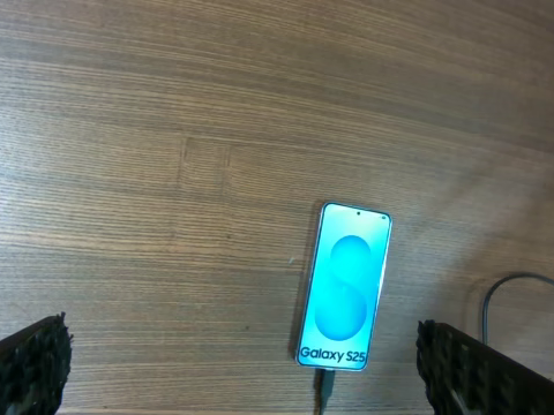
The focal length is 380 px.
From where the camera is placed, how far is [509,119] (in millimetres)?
410

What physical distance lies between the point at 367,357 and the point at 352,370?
19 mm

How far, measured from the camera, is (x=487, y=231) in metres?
0.402

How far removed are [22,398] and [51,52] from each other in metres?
0.272

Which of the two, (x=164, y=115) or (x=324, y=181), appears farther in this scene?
(x=324, y=181)

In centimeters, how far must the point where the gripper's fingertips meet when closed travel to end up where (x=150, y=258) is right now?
21.7

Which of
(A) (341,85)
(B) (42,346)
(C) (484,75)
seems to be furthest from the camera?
(C) (484,75)

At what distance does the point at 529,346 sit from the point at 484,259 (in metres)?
0.116

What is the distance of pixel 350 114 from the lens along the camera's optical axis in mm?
348

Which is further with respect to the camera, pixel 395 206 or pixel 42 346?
pixel 395 206

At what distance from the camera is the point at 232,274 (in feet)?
1.027

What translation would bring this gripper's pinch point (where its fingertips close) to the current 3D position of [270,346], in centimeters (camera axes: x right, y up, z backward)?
(0.2, -8.7, -23.0)

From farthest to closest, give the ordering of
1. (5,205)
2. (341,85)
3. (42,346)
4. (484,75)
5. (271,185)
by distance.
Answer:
(484,75)
(341,85)
(271,185)
(5,205)
(42,346)

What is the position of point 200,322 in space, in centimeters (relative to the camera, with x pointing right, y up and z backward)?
(-6.4, -9.5, -30.4)

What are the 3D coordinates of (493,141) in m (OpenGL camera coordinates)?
(0.224, 0.069, -0.404)

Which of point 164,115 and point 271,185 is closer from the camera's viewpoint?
point 164,115

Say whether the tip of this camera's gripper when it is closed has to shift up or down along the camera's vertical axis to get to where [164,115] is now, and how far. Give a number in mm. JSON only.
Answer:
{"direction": "up", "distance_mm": 107}

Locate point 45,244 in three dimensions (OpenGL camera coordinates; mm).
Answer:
(-172, -28, -266)

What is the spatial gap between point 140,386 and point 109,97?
229mm

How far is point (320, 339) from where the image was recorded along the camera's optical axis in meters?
0.332

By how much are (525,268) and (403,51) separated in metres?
0.266

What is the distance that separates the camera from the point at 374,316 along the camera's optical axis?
34.9 cm

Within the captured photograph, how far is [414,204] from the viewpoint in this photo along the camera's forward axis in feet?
1.221

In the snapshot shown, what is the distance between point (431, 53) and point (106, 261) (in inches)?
13.98

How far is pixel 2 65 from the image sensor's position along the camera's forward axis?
0.839 feet

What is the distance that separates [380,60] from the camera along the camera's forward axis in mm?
358

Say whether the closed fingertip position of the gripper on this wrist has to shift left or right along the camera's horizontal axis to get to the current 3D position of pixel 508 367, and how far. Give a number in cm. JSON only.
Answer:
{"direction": "right", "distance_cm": 5.1}
